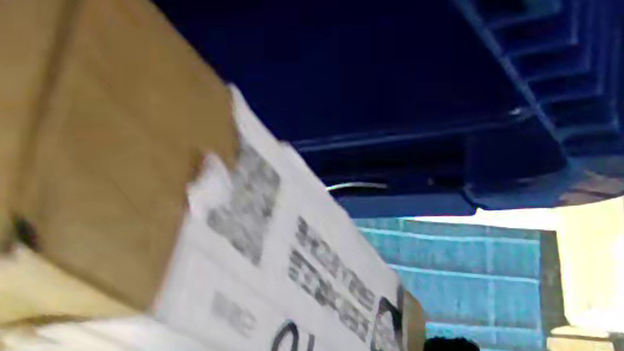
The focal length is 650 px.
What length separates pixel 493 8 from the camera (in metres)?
0.10

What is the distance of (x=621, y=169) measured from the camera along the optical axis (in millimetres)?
145

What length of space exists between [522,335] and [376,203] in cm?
14.3

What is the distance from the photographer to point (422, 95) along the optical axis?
18.1 centimetres

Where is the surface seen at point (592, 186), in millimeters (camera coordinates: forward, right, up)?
(155, 62, -3)

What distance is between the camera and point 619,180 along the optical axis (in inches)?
5.88

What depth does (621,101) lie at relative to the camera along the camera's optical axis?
13.0 cm

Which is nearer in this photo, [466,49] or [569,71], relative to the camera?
[569,71]

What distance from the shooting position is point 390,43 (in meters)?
0.19

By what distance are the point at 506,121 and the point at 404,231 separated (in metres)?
0.15

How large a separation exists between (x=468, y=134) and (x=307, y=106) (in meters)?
0.05

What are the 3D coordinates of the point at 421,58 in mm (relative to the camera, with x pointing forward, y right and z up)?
(185, 28, 31)

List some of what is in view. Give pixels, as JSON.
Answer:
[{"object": "bin wall", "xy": [454, 14]}, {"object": "box", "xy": [28, 169]}, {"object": "white printed label", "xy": [287, 311]}]

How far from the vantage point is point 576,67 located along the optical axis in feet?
0.37

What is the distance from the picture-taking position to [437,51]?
18.3 cm

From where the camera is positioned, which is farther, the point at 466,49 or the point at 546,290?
the point at 546,290

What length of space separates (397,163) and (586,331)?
16.3 cm

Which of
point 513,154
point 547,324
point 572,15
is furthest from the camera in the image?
point 547,324
